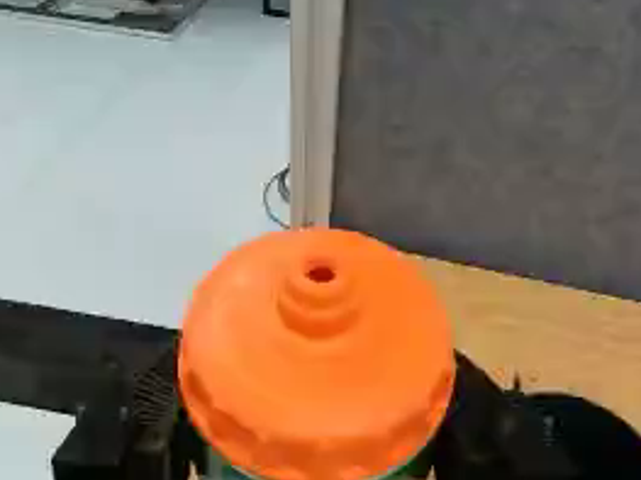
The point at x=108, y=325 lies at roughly 1.41 m from the camera.
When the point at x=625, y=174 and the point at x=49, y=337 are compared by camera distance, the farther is the point at x=49, y=337.
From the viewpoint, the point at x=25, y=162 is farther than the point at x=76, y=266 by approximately 0.34 m.
